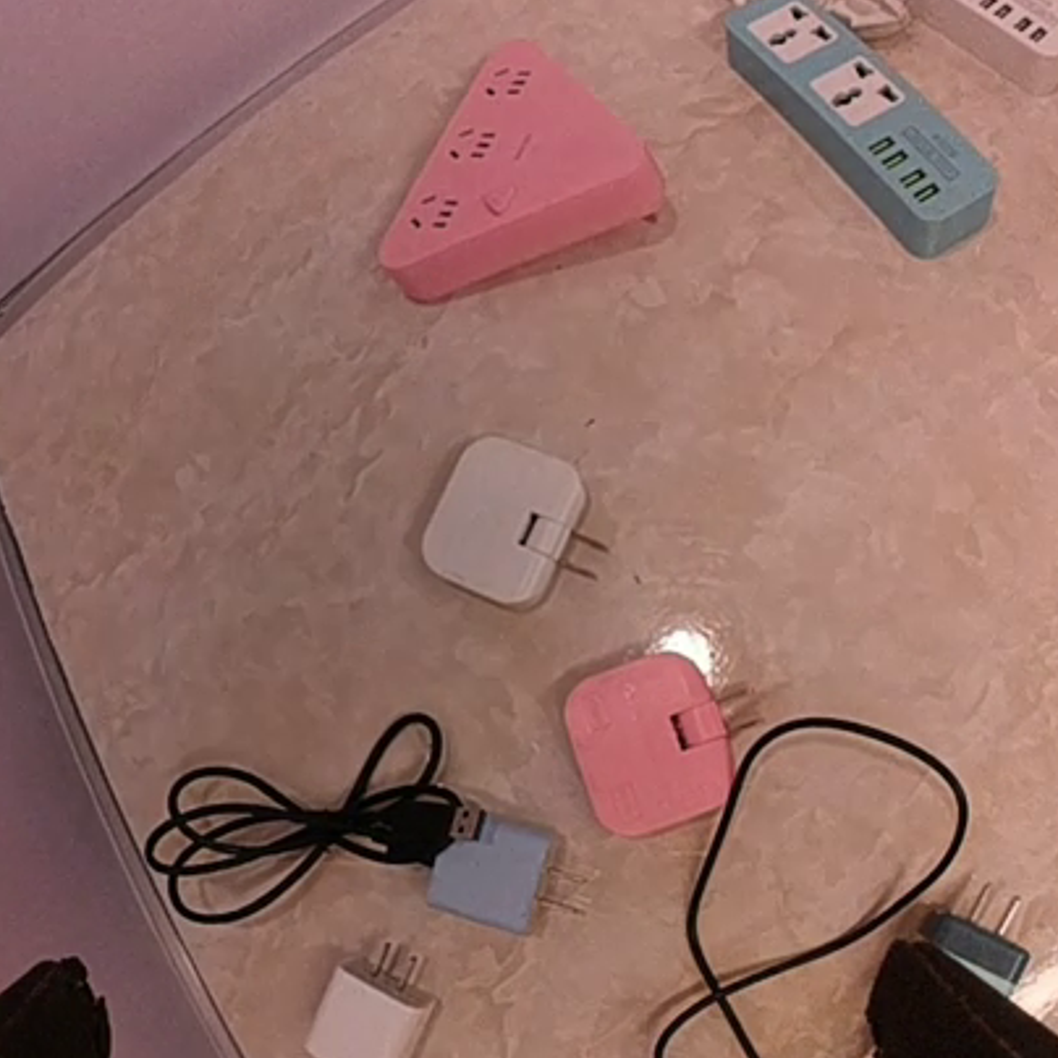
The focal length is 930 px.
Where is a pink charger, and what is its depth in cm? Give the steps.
Location: (645, 718)
Edges: (625, 666), (681, 824)
Apparent size = sqrt((681 - 625)^2 + (824 - 666)^2) = 168 px
Physical size: about 6.5 cm
Depth = focal length * physical size / apparent size = 930 * 6.5 / 168 = 36.0 cm
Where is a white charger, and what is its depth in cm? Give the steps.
Location: (511, 504)
Edges: (490, 597), (550, 455)
Apparent size = sqrt((550 - 490)^2 + (597 - 455)^2) = 154 px
Physical size: about 6.5 cm
Depth = focal length * physical size / apparent size = 930 * 6.5 / 154 = 39.3 cm
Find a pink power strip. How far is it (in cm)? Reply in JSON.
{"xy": [535, 168], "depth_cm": 39.3}
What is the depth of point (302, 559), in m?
0.43
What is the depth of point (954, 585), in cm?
33.6
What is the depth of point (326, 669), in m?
0.41
